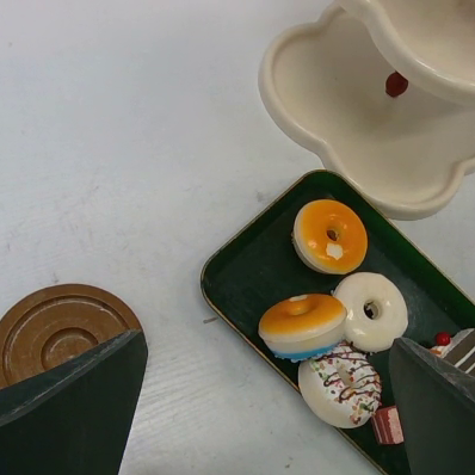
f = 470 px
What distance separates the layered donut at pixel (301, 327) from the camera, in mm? 343 millimetres
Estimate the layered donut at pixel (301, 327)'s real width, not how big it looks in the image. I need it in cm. 6.4 centimetres
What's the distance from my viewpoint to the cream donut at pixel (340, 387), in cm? 34.4 centimetres
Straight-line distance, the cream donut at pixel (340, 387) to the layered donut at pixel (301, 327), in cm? 5.3 centimetres
